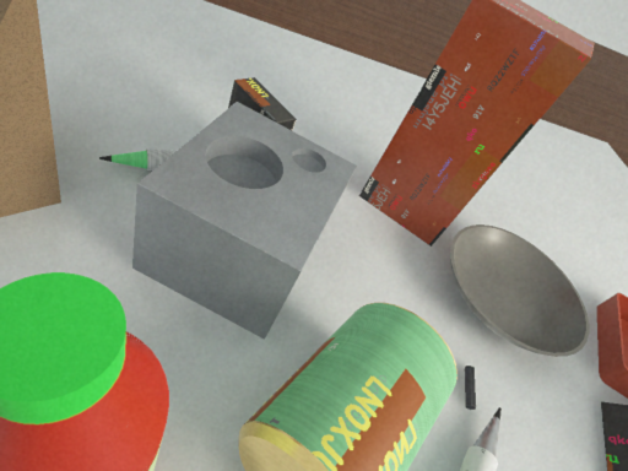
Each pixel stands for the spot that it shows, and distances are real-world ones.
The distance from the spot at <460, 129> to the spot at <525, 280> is 172mm.
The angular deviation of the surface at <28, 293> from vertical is 90°.
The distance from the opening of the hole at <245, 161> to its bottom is 16mm.
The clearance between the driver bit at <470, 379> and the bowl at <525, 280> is 33mm.
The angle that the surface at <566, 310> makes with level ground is 46°.
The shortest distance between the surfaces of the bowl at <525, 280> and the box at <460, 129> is 10mm.
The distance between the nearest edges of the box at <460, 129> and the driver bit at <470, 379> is 121mm.
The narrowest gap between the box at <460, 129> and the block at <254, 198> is 75mm.
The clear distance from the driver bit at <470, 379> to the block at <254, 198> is 143mm.
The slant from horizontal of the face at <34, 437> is 63°.
